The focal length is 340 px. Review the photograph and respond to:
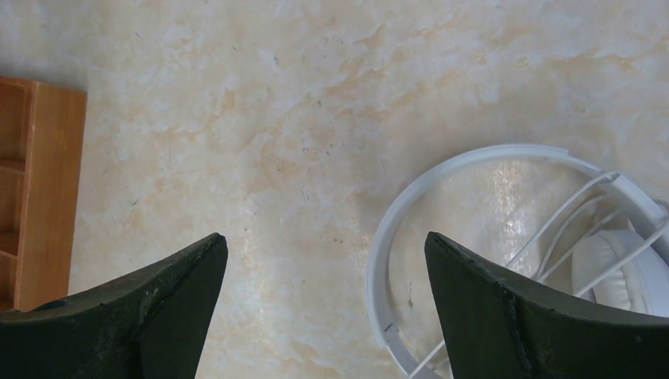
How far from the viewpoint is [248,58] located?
30.5 centimetres

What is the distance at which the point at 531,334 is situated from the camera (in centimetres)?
7.1

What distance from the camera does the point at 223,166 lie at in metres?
0.318

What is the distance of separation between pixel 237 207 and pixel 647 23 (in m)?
0.336

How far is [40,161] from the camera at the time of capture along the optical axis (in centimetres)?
32.9

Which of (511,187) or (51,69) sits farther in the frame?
(51,69)

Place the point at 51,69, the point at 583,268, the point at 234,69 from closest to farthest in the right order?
the point at 583,268 < the point at 234,69 < the point at 51,69

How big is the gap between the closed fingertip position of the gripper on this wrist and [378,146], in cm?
14.6

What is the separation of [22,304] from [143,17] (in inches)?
12.28

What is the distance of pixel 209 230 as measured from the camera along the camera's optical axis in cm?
32.6

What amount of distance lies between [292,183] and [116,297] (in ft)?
0.739

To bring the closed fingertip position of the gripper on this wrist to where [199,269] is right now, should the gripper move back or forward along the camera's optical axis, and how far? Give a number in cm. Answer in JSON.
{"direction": "back", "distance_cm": 3.2}

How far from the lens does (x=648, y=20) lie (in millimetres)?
224

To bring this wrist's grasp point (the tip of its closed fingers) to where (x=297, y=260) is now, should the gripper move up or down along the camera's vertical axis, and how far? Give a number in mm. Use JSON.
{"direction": "down", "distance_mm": 41}

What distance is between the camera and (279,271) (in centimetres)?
30.8

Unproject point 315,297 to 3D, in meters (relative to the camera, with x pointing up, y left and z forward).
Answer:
(-0.093, 0.017, 0.300)

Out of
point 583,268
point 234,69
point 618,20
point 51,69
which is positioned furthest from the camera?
point 51,69

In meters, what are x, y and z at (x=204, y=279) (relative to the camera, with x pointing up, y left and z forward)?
(-0.031, 0.046, 0.120)

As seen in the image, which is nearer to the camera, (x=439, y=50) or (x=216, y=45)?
(x=439, y=50)

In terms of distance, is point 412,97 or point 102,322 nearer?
point 102,322

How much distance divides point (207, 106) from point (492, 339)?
30.6 centimetres

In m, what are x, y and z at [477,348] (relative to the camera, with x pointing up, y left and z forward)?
(-0.045, -0.041, 0.097)

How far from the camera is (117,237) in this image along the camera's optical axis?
35.8 cm

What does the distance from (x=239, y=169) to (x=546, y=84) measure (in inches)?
10.08

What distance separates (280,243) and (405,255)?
11.0 centimetres

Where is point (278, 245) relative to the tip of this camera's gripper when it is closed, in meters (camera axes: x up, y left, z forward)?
(-0.027, 0.046, 0.158)

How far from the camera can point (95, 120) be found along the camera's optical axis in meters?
0.358
